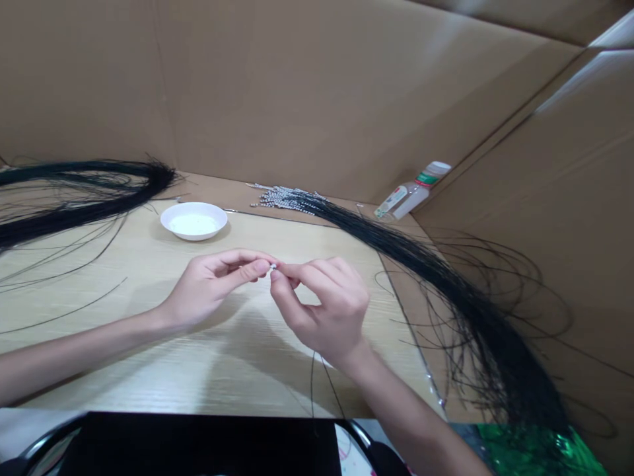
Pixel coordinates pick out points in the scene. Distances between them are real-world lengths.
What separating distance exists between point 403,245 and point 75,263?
0.659 metres

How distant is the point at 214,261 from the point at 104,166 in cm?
53.5

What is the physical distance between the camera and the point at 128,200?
0.364 meters

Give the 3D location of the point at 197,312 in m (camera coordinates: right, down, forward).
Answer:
(-0.103, 0.087, 0.162)

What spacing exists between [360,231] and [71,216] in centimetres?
61.4

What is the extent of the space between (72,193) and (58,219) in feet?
0.310

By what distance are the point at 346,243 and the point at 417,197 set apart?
0.258m

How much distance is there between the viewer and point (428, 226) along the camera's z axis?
645mm

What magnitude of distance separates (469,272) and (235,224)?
513 millimetres

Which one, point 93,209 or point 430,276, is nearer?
point 93,209

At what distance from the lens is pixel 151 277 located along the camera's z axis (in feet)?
0.913

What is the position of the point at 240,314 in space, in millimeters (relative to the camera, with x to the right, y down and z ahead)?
(-113, 150, 290)

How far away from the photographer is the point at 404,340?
364mm

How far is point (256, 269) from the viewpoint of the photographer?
192mm

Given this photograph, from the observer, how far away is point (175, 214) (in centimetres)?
33.8

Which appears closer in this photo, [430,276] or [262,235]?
[262,235]

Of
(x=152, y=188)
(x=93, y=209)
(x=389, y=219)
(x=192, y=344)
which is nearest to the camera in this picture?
(x=192, y=344)

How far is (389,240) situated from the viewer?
567mm

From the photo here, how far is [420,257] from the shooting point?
0.541 metres

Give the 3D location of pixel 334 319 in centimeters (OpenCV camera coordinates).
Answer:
(1.1, 8.2, 16.5)

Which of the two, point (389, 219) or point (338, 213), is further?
point (389, 219)

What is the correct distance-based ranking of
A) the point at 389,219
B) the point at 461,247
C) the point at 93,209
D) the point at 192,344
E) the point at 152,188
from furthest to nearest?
the point at 389,219 → the point at 461,247 → the point at 152,188 → the point at 93,209 → the point at 192,344

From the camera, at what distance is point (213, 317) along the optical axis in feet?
0.892
